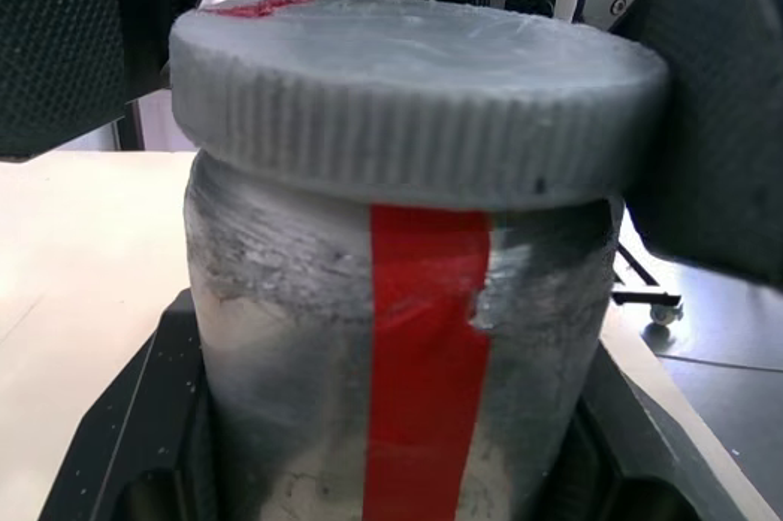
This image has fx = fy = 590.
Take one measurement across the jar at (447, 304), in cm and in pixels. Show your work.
Actual span: about 4.2 cm
Endpoints: (195, 304), (605, 304)
Apparent span = 605 - 195 = 410 px
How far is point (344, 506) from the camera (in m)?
0.061
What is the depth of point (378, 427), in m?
0.056
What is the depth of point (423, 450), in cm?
5.7
